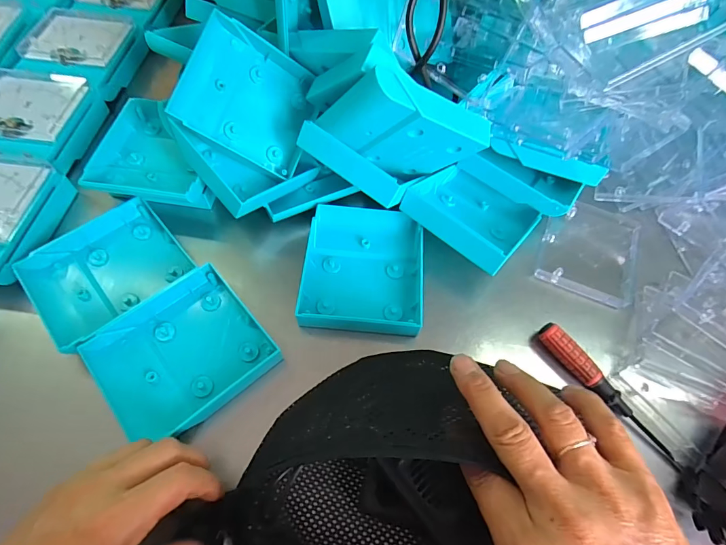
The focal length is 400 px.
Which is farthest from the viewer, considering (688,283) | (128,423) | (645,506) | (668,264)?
(668,264)

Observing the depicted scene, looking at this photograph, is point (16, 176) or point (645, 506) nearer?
point (645, 506)

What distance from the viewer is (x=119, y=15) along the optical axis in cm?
47.5

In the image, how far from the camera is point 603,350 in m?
0.34

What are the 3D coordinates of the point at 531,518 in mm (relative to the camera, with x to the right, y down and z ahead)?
(75, 109, 178)

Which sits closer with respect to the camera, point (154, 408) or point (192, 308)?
point (154, 408)

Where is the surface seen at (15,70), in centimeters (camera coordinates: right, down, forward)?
(-36.7, -21.3, 42.4)

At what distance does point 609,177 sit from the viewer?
43.4cm

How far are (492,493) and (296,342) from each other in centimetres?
19.7

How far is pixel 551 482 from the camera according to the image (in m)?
0.18

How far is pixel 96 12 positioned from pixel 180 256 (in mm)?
355

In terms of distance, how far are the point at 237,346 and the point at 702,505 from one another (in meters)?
0.35

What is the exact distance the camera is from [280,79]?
0.38 m

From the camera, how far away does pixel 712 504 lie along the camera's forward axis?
27.5 cm

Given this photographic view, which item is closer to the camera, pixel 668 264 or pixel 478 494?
pixel 478 494

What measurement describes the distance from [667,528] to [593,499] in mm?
32

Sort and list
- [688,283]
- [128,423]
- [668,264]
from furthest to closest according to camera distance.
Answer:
[668,264]
[688,283]
[128,423]

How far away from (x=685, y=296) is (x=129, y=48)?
2.037ft

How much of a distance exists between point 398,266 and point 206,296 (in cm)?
16.9

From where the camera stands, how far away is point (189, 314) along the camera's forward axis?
0.34m

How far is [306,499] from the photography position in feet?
0.91

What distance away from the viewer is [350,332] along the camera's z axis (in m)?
0.35

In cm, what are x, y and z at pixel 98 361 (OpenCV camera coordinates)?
(-19.8, 6.7, 30.1)
